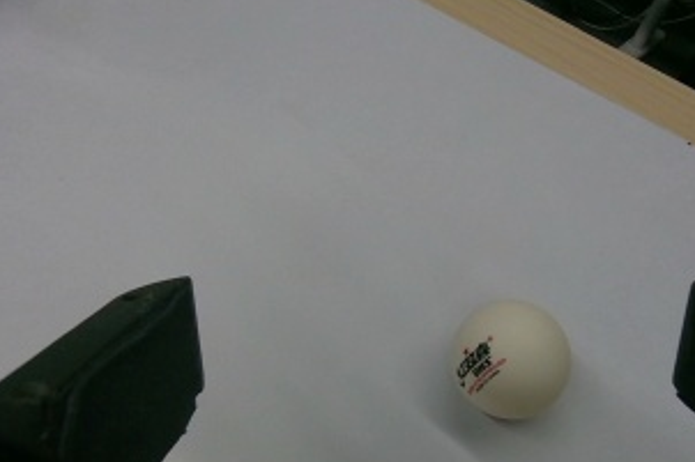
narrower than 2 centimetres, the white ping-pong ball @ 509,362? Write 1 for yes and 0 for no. 0
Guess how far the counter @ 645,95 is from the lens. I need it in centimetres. I'd estimate 33.2 centimetres.
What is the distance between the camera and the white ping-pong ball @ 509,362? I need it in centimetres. I'd say 15.2 centimetres.
